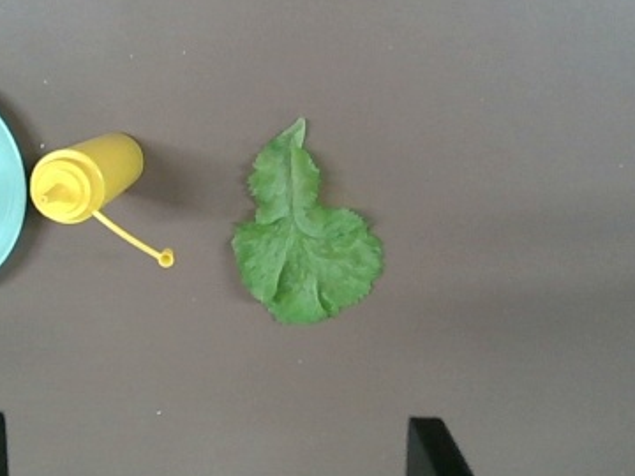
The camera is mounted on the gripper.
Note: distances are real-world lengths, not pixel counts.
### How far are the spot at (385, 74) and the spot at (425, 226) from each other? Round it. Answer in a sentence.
I'd say 5 inches.

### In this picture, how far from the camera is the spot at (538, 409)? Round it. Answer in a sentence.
That's 25 inches.

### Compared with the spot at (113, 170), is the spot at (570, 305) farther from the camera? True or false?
true

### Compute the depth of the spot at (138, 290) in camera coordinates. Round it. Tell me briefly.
Looks like 23 inches.

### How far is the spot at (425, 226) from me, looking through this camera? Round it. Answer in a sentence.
It's 23 inches away.

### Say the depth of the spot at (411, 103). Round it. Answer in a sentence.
I'd say 22 inches.

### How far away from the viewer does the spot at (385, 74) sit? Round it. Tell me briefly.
About 21 inches from the camera.

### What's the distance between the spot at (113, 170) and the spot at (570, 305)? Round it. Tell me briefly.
Approximately 16 inches.

